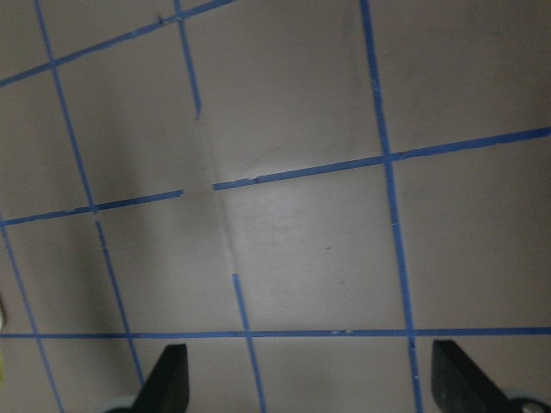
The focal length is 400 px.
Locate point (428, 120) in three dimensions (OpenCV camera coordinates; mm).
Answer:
(174, -98, 470)

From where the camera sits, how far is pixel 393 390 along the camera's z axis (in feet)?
1.869

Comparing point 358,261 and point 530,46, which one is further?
point 358,261

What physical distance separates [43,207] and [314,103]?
0.533 meters

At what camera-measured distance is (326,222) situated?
1.782 ft

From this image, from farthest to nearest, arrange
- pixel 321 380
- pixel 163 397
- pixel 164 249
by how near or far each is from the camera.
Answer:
pixel 164 249 → pixel 321 380 → pixel 163 397

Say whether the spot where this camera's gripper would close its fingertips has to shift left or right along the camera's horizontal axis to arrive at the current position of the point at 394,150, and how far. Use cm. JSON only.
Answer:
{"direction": "right", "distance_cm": 13.0}

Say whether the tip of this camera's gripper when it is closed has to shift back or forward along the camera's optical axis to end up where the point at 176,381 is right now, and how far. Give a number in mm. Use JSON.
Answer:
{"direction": "back", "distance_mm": 30}

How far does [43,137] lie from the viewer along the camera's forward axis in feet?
2.221

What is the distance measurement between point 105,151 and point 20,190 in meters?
0.223

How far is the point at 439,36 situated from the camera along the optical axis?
0.445 metres

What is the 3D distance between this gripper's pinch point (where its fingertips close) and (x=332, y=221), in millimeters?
387

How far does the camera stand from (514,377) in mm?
508

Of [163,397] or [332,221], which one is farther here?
[332,221]

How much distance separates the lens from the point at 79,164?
664 millimetres

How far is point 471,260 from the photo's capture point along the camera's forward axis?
491 millimetres

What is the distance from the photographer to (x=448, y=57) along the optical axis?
446 mm

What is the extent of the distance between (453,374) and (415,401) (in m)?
0.508

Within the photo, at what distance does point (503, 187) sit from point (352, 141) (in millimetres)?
182

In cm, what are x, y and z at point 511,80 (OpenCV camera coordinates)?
(25.2, -13.5, 43.2)

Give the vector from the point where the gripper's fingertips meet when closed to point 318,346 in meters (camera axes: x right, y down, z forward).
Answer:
(0.045, 0.153, 0.435)

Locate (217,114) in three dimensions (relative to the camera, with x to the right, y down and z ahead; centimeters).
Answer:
(-8.9, -12.6, 55.8)

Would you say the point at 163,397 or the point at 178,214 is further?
the point at 178,214

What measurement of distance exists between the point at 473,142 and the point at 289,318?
350mm

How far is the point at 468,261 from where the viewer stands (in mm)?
493

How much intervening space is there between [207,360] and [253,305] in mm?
147

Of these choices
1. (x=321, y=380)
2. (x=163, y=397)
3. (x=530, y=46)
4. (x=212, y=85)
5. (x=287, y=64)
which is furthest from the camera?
(x=321, y=380)
